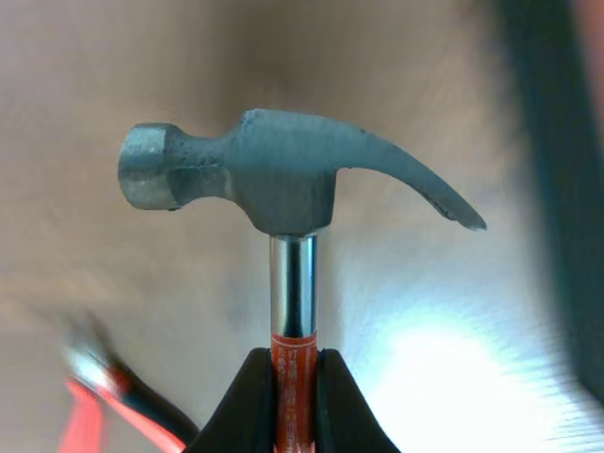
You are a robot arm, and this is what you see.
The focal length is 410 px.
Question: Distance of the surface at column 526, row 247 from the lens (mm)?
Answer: 178

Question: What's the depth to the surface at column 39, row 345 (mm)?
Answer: 206

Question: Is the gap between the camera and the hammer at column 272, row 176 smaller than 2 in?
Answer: no

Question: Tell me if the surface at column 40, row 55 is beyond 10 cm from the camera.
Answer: yes

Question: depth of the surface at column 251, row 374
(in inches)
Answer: 3.1

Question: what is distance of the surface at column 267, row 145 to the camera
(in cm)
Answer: 7.4

